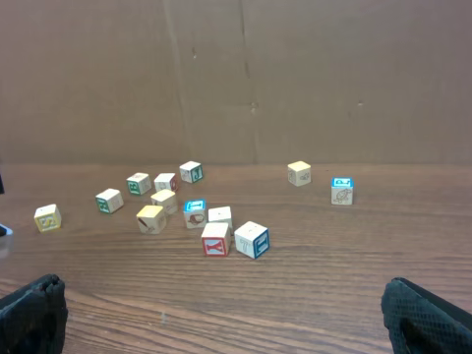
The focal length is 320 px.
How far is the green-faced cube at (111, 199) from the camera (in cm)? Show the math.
True span ≈ 4.3 cm
Edge pixels: (98, 207), (120, 195)
Apparent span = √((120 - 98)² + (207 - 195)²) = 25 px
Distance from the camera = focal length · true span / apparent span = 320 · 4.3 / 25 = 55.0 cm
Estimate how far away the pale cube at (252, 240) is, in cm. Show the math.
True span ≈ 4.5 cm
Edge pixels: (252, 221), (252, 258)
Apparent span = 258 - 221 = 37 px
Distance from the camera = focal length · true span / apparent span = 320 · 4.5 / 37 = 38.9 cm
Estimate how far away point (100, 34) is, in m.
0.639
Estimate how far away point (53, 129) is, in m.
0.803
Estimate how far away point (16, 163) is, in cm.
87.8
